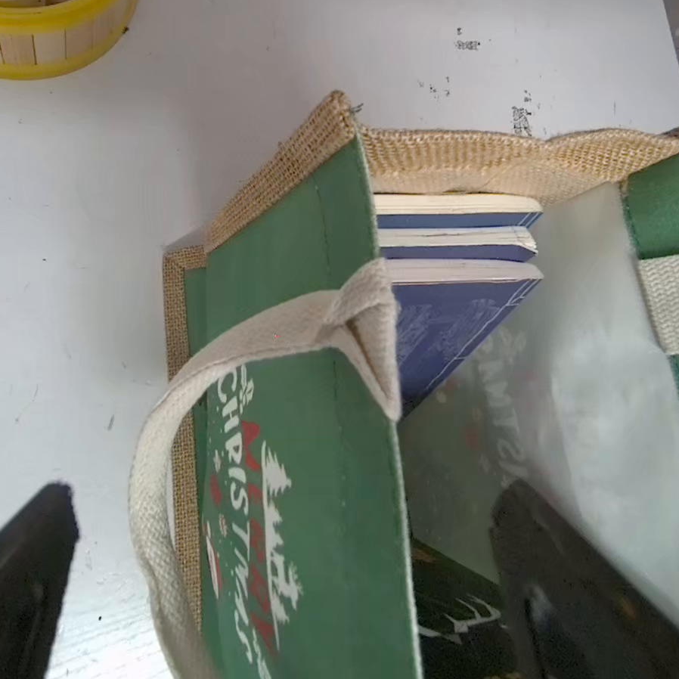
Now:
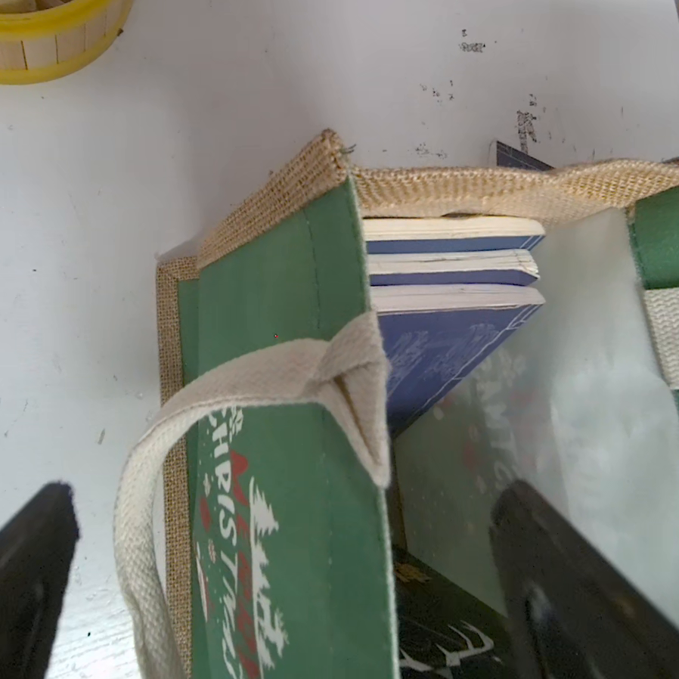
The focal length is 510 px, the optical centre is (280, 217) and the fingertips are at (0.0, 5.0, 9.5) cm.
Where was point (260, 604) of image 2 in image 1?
[274, 563]
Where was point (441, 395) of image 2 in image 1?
[444, 376]
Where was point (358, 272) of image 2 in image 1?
[367, 224]
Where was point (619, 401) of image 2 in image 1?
[617, 370]
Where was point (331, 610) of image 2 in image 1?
[345, 549]
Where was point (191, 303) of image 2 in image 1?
[198, 290]
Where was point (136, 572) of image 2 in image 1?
[151, 540]
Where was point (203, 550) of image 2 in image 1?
[214, 526]
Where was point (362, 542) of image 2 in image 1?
[376, 478]
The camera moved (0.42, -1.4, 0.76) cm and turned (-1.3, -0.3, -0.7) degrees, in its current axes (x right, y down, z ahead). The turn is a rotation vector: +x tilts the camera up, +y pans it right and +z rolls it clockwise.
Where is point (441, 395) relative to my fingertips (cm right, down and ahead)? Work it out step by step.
Match in image 1: (444, 376)
Lens distortion: small
Corrected for the turn = (444, 376) rotated by (1.3, 0.3, 0.7) degrees = (444, 366)
Parallax in y = 366 - 395 = -29 px
Pixels from centre = 366 - 217 = 149 px
Depth = (focal length * move down - pixels from centre * move ahead) / parallax = (510 * (-1.4) - 149 * 0.76) / (-29) = (-714 - 113.24) / (-29) = -827.24 / (-29) = 28.5 cm
Right of the camera ~ 9.0 cm
Down from the camera ~ 9.3 cm
Offset = (right, down, depth) - fingertips = (9.0, 9.3, 28.5) - (0.0, 5.0, 9.5) = (9.0, 4.3, 19.0) cm
Would closing now pinch that exact spot? no
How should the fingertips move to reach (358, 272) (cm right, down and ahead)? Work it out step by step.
Match in image 1: (367, 224)
Lens distortion: small
Corrected for the turn = (367, 224) rotated by (1.3, 0.3, 0.7) degrees = (370, 214)
Parallax in y = 214 - 272 = -58 px
Pixels from centre = 214 - 217 = -3 px
Depth = (focal length * move down - pixels from centre * move ahead) / parallax = (510 * (-1.4) - (-3) * 0.76) / (-58) = (-714 - (-2.28)) / (-58) = -711.72 / (-58) = 12.3 cm
Right of the camera = (x - centre x) * depth / focal length = (358 - 280) * 12.3 / 510 = 1.9 cm
Down from the camera = (y - centre y) * depth / focal length = (272 - 217) * 12.3 / 510 = 1.3 cm
Offset = (right, down, depth) - fingertips = (1.9, 1.3, 12.3) - (0.0, 5.0, 9.5) = (1.9, -3.7, 2.8) cm
Would closing now pinch that exact spot? no
